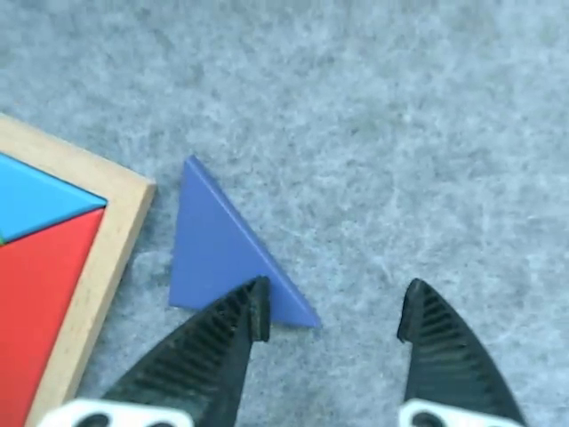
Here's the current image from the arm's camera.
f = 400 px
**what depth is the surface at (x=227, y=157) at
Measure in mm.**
128 millimeters

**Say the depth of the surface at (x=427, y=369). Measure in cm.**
8.6 centimeters

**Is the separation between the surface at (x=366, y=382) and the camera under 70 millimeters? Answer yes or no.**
no

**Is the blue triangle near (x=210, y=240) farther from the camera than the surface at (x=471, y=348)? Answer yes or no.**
yes

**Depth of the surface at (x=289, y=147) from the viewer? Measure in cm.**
12.7 centimeters

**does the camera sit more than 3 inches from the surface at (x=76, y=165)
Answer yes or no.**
yes

